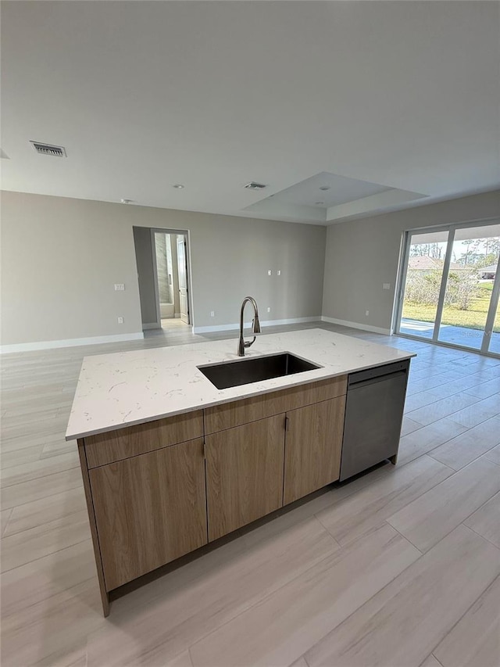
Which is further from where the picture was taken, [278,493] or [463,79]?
[463,79]

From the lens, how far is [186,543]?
130cm

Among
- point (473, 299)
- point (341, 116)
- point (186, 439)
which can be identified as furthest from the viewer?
point (473, 299)

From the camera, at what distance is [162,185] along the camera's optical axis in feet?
13.1

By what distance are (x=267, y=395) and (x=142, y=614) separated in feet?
3.47

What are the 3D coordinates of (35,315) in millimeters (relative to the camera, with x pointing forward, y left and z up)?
(4816, 3812, 319)

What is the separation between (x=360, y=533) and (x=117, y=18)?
120 inches

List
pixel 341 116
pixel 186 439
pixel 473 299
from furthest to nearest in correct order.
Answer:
pixel 473 299 > pixel 341 116 > pixel 186 439

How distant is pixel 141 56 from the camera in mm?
1655

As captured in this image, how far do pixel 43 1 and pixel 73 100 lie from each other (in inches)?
31.2

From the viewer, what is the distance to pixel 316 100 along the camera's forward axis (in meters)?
2.05

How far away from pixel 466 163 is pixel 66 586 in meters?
5.01

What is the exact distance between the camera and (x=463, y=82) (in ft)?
6.12

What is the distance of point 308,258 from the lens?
7379 mm

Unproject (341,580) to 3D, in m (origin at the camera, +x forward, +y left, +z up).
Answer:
(1.28, -0.43, -1.17)

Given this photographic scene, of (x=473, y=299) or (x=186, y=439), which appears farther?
(x=473, y=299)

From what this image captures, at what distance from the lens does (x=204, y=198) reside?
4.68 metres

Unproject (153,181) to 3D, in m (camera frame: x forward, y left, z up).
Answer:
(3.82, 1.36, 2.14)

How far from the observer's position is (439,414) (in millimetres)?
2771

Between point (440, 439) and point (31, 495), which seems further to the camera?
point (440, 439)

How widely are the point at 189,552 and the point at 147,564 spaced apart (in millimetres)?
199

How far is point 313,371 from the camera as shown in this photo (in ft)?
4.98

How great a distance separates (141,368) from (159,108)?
207 centimetres
